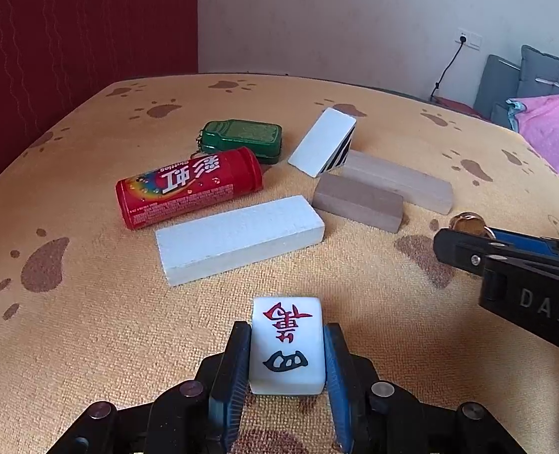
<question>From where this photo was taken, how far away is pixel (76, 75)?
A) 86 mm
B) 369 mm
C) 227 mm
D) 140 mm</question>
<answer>B</answer>
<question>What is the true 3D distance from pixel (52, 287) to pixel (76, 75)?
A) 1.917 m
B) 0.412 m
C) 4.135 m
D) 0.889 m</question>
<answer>B</answer>
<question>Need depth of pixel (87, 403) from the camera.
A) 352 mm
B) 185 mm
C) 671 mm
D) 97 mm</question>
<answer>D</answer>
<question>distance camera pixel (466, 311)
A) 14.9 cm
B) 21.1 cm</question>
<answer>A</answer>
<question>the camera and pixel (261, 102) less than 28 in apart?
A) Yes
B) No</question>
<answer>A</answer>
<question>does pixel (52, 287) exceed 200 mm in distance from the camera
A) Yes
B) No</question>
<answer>B</answer>
